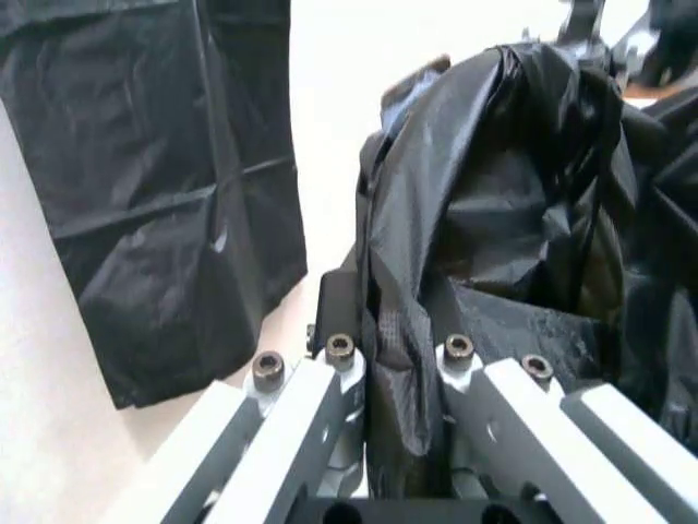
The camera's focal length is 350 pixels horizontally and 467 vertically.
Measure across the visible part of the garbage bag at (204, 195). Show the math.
True size ≈ 26.3 cm
Opposite edges: (42, 206), (297, 190)
Apparent size = √((297 − 42)² + (206 − 190)²) = 256 px
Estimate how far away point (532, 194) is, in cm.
15.0
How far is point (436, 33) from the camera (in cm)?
67.6
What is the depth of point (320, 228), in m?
0.56
